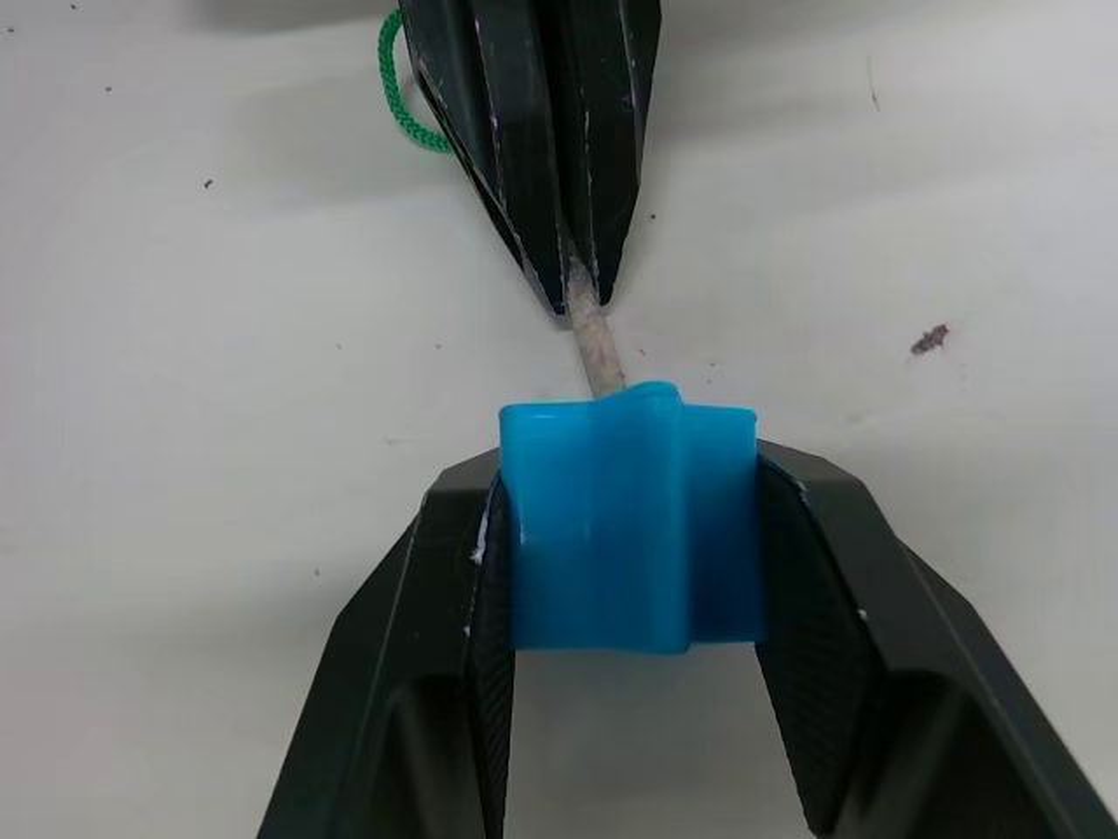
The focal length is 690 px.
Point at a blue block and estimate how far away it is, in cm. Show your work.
Location: (631, 485)
Edges: (626, 389), (637, 650)
Span in the image = √((637 − 626)² + (650 − 389)²) = 261 px
True span ≈ 2.9 cm
Distance = focal length × true span ÷ span in the image = 690 × 2.9 ÷ 261 = 7.7 cm
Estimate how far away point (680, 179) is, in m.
0.114
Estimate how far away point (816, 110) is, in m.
0.118
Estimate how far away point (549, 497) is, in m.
0.081
